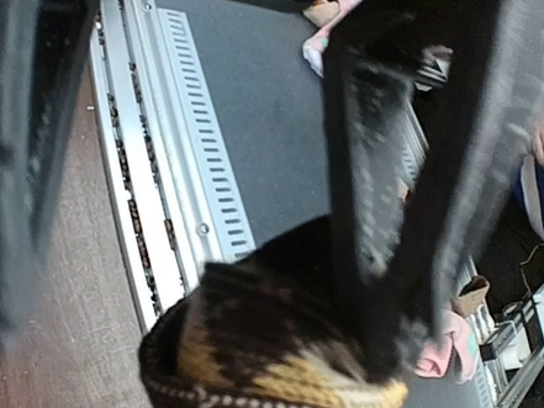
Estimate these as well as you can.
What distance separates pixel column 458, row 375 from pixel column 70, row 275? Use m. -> 0.490m
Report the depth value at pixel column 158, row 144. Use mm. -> 382mm
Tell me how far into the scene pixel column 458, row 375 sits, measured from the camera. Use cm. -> 49.5cm
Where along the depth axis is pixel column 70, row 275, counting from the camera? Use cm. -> 29.0cm
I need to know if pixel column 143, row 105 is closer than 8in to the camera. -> no
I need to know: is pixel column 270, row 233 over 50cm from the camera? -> no
